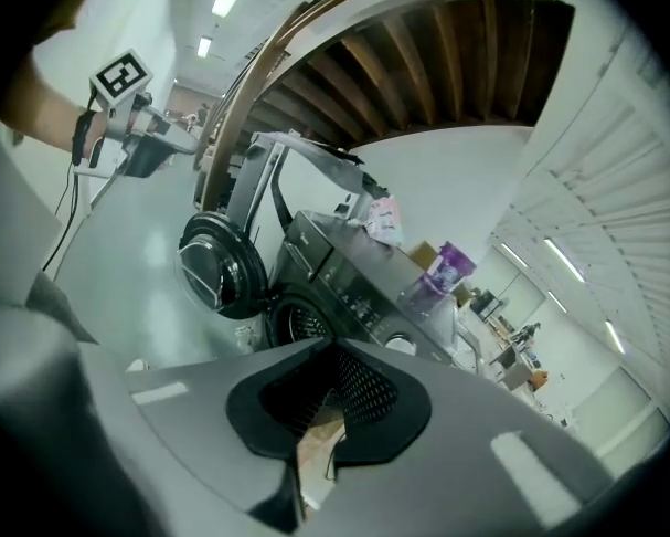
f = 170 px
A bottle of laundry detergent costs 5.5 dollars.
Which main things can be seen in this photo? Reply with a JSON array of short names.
["staircase", "front-loading washing machine", "purple container", "pink and white packet", "person's arm", "square marker", "ceiling lights", "gripper"]
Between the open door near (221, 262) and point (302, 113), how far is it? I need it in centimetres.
163.2 cm.
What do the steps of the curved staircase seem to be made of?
Dark brown wood
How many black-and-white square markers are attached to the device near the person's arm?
There is one square marker.
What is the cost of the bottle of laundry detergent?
The bottle of laundry detergent costs 5.5 dollars.
